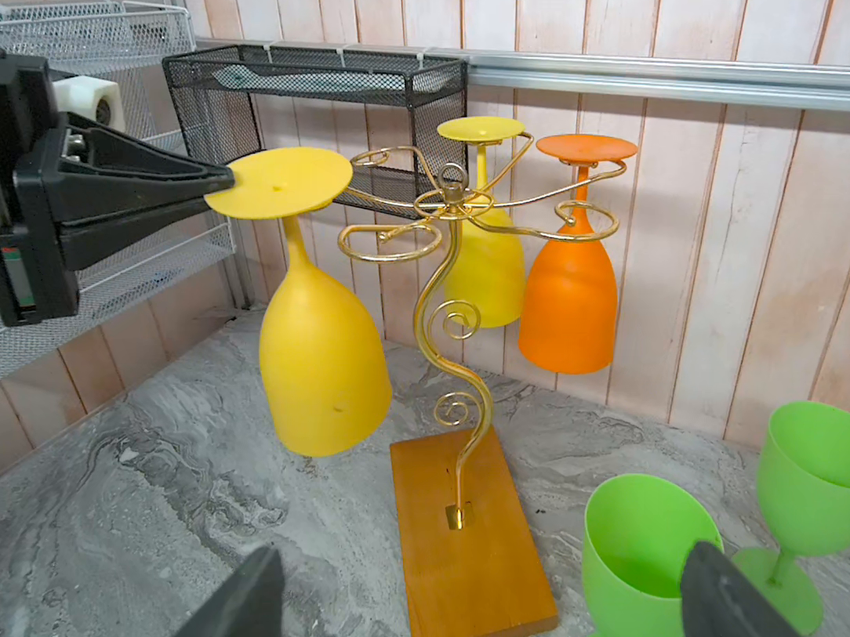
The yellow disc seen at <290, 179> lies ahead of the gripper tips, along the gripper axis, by 21.6 cm.
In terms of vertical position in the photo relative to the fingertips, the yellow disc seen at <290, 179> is further up.
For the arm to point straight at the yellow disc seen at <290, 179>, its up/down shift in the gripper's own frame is 0.4 cm up.
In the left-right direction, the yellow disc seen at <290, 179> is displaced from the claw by 10.7 cm left.
